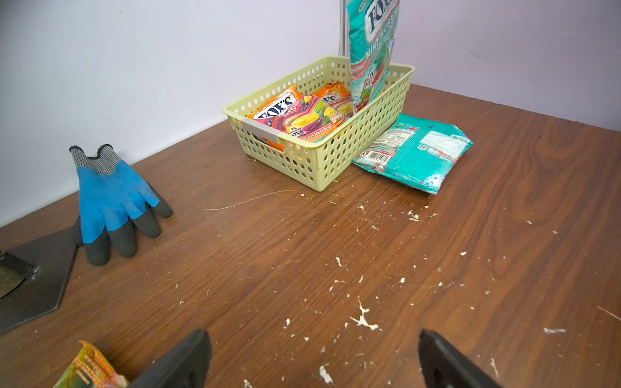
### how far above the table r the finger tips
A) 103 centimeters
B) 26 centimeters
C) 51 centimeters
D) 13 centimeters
D) 13 centimeters

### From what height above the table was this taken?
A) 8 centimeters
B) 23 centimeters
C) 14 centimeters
B) 23 centimeters

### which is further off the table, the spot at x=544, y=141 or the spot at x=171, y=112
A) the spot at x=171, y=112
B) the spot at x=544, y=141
A) the spot at x=171, y=112

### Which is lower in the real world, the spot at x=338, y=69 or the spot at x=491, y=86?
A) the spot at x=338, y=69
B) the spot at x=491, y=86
B) the spot at x=491, y=86

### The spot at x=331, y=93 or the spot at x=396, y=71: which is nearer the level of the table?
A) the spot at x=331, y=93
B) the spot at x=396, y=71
A) the spot at x=331, y=93

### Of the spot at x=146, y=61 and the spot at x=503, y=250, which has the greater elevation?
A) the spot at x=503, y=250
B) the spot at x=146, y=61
B) the spot at x=146, y=61

